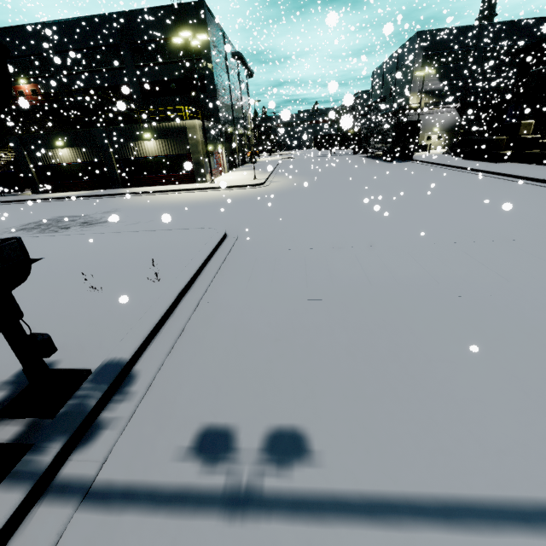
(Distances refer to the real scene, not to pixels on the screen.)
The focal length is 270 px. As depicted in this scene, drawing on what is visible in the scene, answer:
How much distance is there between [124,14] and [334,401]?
37.7m

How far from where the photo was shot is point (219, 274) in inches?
280

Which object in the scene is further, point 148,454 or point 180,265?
point 180,265

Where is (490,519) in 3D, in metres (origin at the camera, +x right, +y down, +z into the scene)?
(1.82, 2.07, 2.29)

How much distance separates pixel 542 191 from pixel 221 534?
18.0 meters

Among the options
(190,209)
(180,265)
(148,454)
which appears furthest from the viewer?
(190,209)

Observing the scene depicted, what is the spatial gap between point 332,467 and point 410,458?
804mm

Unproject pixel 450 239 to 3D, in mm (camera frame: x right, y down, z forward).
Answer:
(5314, -1012, 8195)

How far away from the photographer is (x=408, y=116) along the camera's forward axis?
41.3 meters

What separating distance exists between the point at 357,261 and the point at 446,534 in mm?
5628

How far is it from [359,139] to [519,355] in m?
51.1

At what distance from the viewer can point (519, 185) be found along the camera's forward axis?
14.5 meters

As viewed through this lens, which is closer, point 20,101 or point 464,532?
point 464,532

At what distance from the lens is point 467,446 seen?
2818 millimetres

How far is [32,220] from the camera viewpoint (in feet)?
51.2

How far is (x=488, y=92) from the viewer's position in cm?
3950

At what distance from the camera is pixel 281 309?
5418 millimetres

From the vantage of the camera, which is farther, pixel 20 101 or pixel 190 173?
pixel 190 173

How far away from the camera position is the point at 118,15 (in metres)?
25.9

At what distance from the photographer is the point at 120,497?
2625 millimetres

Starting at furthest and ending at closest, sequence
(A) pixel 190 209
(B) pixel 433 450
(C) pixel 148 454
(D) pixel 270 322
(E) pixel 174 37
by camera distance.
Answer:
(E) pixel 174 37
(A) pixel 190 209
(D) pixel 270 322
(C) pixel 148 454
(B) pixel 433 450

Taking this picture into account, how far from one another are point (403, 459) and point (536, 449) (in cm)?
134

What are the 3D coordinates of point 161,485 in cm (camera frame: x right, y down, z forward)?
(-110, 211, 271)
